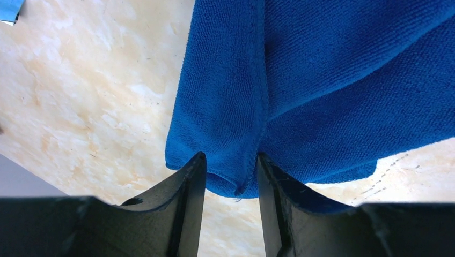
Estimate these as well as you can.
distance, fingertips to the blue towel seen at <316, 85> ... 7 cm
